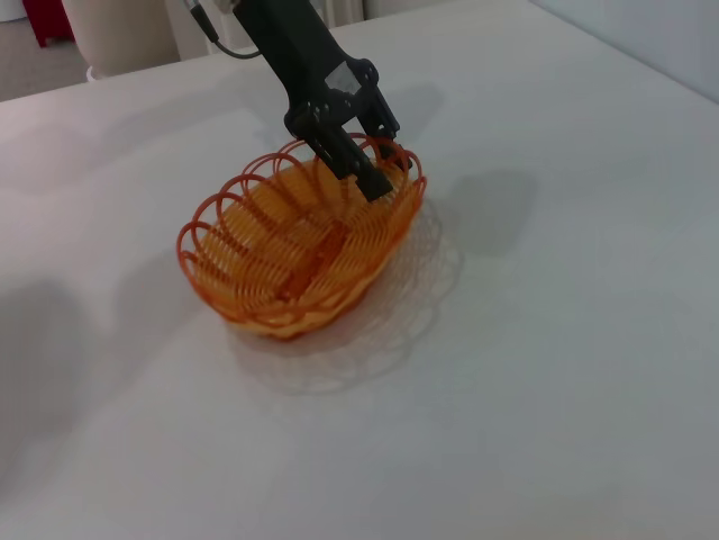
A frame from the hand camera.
From where this photo was taken, how far away is the basket located at (302,245)?
Answer:
~441 mm.
i need the depth for point (417,332)
Answer:
~371 mm.
Between point (417,332) and the basket located at (302,245), what's the distance?
Answer:
~110 mm.
in the picture how much farther away point (464,263) is than point (443,362)
Answer:
~64 mm.
What's the distance from my viewpoint to point (382,458)?
Answer:
~309 mm.
Camera distance of point (384,50)?
Answer:
~692 mm.
